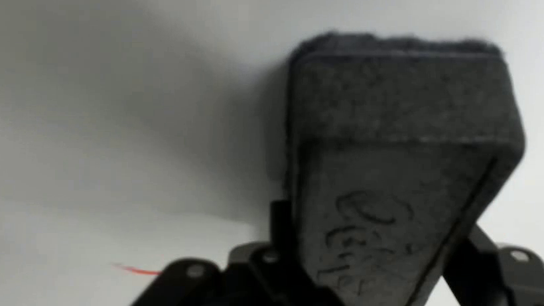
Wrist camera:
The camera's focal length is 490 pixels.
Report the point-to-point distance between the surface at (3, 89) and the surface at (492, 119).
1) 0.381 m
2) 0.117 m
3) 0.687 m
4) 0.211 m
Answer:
2) 0.117 m
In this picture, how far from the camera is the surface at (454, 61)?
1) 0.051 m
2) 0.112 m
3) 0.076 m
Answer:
2) 0.112 m
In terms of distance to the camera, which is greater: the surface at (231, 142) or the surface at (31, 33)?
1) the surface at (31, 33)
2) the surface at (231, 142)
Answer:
2) the surface at (231, 142)
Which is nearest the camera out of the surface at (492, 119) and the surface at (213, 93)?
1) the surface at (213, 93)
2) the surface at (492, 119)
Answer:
2) the surface at (492, 119)
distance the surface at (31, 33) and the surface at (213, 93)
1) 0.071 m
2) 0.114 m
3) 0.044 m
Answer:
3) 0.044 m
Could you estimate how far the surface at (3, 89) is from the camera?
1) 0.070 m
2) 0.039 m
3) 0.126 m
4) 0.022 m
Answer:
3) 0.126 m
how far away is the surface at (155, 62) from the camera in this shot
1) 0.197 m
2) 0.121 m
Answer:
2) 0.121 m
